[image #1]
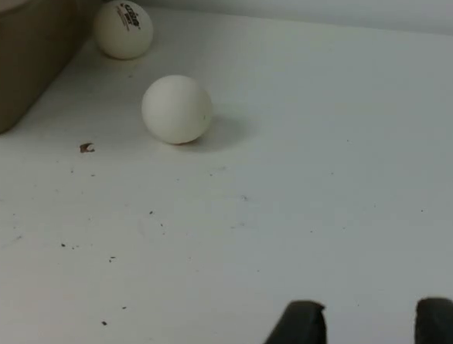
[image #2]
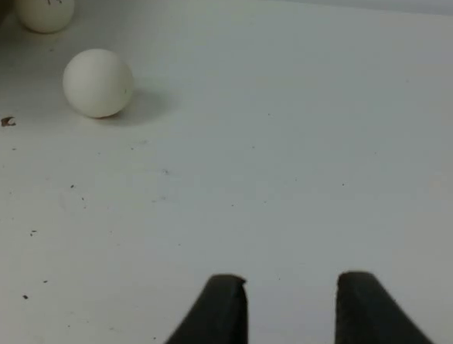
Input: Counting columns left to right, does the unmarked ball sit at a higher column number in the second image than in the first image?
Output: no
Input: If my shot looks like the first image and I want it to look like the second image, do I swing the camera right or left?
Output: right
